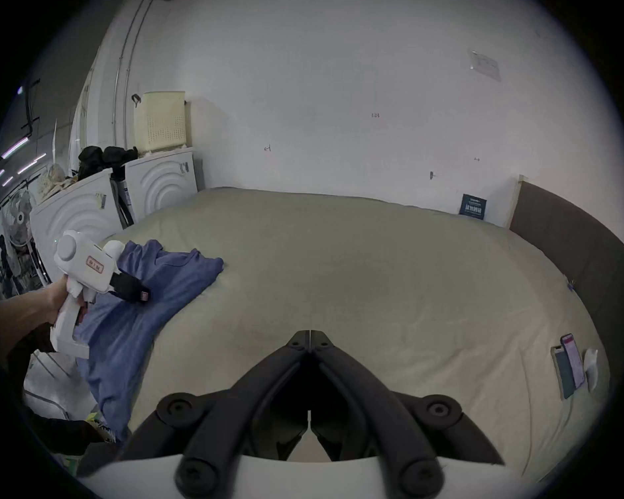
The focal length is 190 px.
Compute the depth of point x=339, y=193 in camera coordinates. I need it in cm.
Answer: ~106.2 cm
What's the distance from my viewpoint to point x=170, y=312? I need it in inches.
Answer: ~10.6 in
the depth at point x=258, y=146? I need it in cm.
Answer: ~106.4 cm
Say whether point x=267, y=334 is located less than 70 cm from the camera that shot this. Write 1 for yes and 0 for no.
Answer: 1
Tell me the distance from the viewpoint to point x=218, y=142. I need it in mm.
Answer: ~1128 mm
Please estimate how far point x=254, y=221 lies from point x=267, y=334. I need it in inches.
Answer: ~18.1 in
